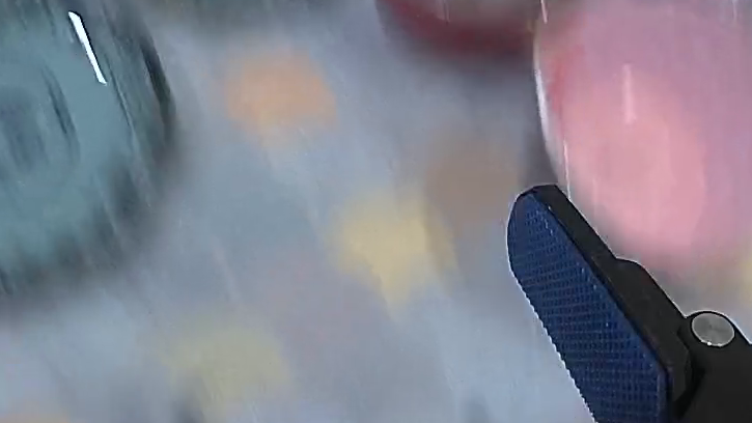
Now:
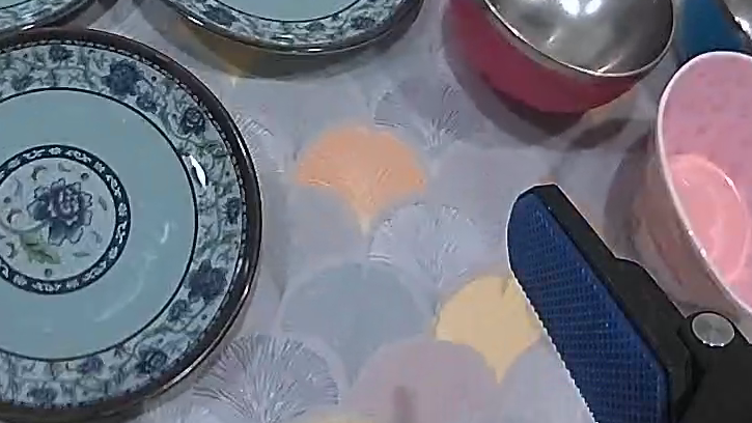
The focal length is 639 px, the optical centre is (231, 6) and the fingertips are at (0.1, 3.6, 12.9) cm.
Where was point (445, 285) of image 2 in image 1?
[343, 210]
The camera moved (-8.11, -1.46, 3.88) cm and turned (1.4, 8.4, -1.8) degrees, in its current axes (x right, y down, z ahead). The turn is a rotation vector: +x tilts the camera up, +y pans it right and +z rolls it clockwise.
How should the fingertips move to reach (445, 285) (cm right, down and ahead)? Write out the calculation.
Match in image 1: (343, 210)
Lens distortion: too large to triangulate
Estimated depth ≈ 24.3 cm
Right of the camera ≈ 9.1 cm
Down from the camera ≈ 11.9 cm
Offset = (right, down, depth) − fingertips = (9.1, 11.9, 24.3) − (0.1, 3.6, 12.9) = (9.0, 8.3, 11.4) cm
Between the fingers? no
